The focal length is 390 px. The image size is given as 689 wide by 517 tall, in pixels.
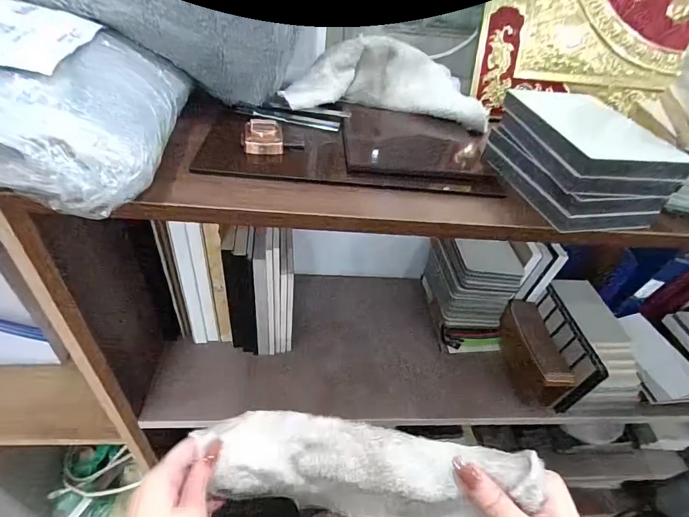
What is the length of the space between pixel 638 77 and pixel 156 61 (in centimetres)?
58.4

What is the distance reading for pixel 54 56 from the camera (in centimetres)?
28.1

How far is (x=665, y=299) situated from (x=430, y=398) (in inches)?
18.36

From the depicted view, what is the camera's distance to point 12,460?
699 mm

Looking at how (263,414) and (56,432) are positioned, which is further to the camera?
(56,432)

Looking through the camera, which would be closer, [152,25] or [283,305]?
[152,25]

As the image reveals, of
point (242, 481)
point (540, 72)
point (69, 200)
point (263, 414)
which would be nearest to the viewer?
point (69, 200)

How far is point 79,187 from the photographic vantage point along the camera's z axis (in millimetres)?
261

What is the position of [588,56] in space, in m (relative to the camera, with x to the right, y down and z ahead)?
(0.319, -0.264, 0.509)

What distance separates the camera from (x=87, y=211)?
0.274 meters

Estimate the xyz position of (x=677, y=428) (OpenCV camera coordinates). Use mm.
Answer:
(695, 355, 812)

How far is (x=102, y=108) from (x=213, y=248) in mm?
252

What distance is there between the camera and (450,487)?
0.279m

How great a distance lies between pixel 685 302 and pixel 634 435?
31.1cm

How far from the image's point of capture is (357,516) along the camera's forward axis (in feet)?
1.105

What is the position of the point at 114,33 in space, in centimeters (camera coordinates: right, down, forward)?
(-21.2, -20.8, 35.9)

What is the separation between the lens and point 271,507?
0.498 metres

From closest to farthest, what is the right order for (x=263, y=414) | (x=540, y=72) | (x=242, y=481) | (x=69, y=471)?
(x=242, y=481), (x=263, y=414), (x=540, y=72), (x=69, y=471)

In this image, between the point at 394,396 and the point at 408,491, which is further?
the point at 394,396

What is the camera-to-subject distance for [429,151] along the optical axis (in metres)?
0.575

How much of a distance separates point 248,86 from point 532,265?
1.658ft

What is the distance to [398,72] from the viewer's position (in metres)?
0.499

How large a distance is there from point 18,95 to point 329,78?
31.6 cm
